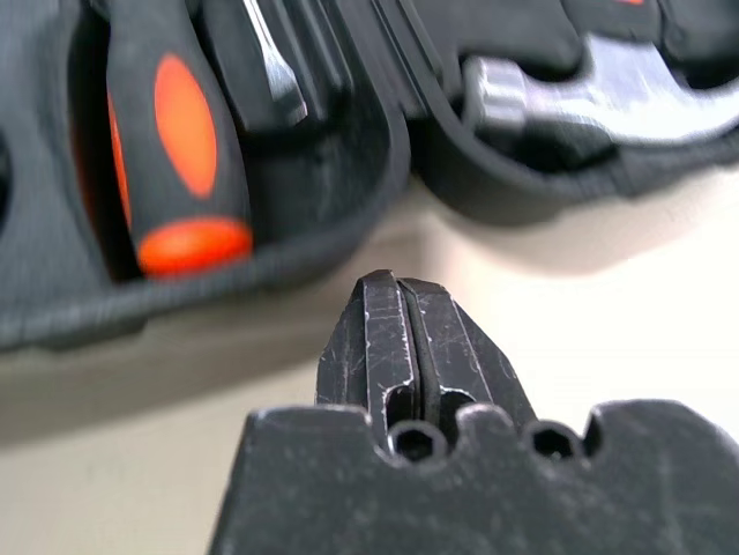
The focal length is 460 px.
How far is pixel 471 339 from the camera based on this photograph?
0.229ft

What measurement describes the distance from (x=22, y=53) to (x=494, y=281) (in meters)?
0.118

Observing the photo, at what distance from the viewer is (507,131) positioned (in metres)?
0.112

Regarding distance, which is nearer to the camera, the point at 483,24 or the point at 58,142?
the point at 58,142

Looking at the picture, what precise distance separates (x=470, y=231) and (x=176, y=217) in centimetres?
7.5

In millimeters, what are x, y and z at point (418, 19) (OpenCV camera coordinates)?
(14, -66, 117)

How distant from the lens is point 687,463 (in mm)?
46

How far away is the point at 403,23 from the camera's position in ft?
0.377

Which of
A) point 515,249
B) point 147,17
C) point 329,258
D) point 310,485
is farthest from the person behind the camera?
point 515,249

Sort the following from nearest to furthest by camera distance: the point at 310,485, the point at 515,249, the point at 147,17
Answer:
the point at 310,485 < the point at 147,17 < the point at 515,249

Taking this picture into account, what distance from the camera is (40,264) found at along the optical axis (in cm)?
9.0

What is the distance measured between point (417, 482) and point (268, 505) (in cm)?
1.4

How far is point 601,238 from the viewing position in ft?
0.420

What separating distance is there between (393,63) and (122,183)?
0.220 feet

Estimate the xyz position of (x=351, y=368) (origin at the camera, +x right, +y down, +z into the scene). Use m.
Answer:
(-0.002, 0.014, 0.067)

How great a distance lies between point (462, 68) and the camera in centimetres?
11.8

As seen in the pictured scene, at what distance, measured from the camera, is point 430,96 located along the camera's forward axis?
106 millimetres

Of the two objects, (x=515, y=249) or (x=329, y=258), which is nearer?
(x=329, y=258)

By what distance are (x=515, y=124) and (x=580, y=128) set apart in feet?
0.055

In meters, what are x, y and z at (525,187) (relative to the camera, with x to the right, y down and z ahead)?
(0.037, -0.020, 0.104)

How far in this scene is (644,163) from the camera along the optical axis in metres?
0.116

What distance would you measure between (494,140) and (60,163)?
3.86 inches

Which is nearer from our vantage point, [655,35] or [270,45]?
[270,45]
